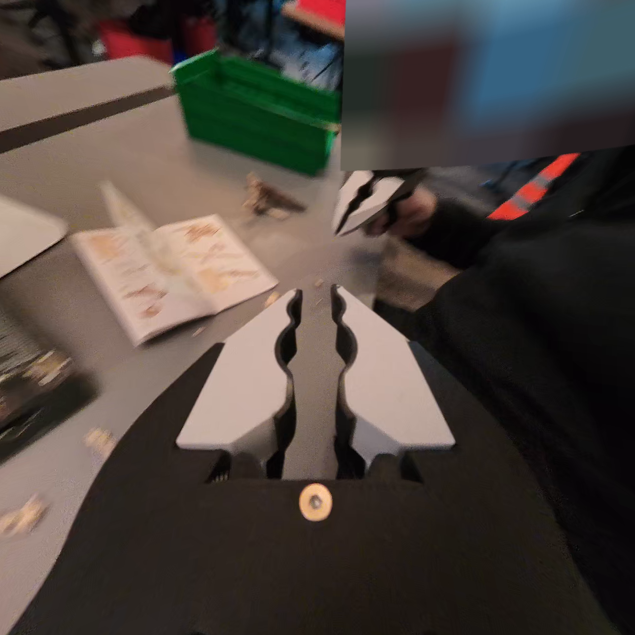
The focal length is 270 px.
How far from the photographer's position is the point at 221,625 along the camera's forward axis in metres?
0.037

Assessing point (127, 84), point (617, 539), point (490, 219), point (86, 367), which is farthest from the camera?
point (127, 84)

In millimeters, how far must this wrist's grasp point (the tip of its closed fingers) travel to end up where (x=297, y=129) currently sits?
466

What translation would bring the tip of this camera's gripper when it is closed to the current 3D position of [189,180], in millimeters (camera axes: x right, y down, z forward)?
(-217, -216, 299)

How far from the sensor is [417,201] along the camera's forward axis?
0.366 metres

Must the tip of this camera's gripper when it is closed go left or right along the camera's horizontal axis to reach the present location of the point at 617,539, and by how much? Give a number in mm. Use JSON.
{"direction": "right", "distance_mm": 170}

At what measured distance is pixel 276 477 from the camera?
0.776ft

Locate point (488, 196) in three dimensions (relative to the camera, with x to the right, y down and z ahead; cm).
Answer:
(163.6, -115.9, 254.6)

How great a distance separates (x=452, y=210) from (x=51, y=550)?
538mm

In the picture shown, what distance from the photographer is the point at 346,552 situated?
4.3 cm

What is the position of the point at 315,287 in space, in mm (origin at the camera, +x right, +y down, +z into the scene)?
(-4, -42, 381)

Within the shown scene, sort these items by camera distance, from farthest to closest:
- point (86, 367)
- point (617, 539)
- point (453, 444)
point (86, 367)
point (617, 539)
point (453, 444)

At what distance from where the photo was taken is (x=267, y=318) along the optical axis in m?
0.107

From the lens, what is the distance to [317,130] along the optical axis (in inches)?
18.81

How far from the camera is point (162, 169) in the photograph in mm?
450

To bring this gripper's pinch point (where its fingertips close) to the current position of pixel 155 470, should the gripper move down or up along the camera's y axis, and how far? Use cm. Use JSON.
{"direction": "down", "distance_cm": 4.9}

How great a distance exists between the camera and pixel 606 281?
0.186 metres

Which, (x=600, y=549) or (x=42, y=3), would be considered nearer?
(x=600, y=549)

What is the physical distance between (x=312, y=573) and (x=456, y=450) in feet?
0.131

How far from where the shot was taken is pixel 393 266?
1573mm

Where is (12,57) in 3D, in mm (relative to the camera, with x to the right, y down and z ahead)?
(-2117, -1807, 1851)

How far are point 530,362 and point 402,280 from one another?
4.471 feet

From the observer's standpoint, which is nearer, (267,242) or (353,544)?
(353,544)

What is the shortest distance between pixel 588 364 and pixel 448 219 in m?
0.279

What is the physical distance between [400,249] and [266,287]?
1506 mm

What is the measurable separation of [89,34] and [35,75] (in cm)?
278.4

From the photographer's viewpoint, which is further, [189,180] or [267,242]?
[189,180]
